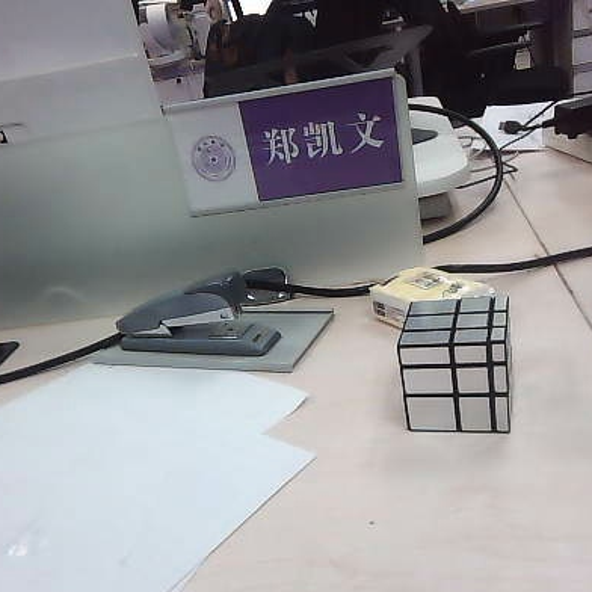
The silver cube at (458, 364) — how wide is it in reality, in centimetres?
Around 5.8 cm, I'd say.
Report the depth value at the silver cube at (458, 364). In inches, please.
14.5 in or so.
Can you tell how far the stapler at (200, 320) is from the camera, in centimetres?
That's 52.2 cm.
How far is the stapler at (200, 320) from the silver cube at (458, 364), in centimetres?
Roughly 22.5 cm in a straight line.
